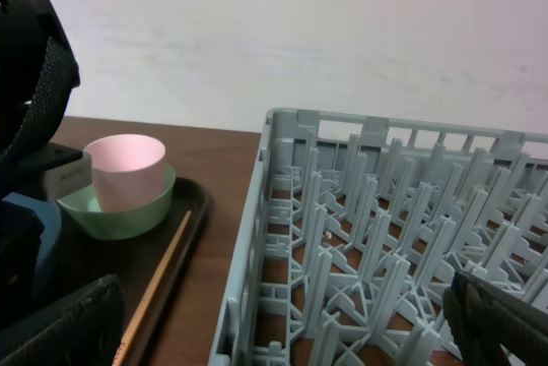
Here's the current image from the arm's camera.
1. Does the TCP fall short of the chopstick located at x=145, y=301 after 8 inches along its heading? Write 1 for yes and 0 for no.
0
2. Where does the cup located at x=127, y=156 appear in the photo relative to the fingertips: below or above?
Above
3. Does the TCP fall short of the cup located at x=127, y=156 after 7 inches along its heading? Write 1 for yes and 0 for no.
1
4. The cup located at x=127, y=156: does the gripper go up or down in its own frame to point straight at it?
Down
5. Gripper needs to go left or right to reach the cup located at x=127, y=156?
Left
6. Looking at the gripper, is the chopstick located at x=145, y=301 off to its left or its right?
Left
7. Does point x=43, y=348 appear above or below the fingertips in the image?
Below
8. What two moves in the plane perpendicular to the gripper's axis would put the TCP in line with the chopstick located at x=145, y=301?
Left by 4.4 inches, down by 5.2 inches
